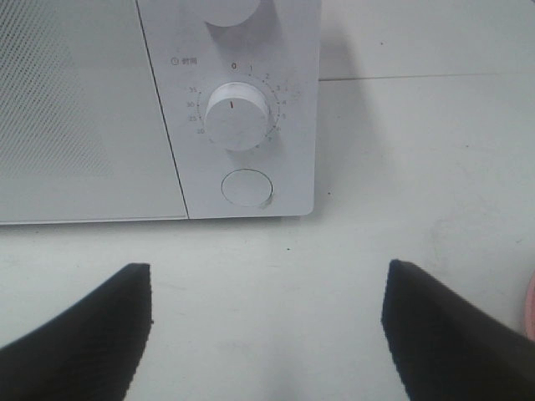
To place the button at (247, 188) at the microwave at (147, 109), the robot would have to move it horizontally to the left in the image.
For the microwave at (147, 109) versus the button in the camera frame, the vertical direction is up.
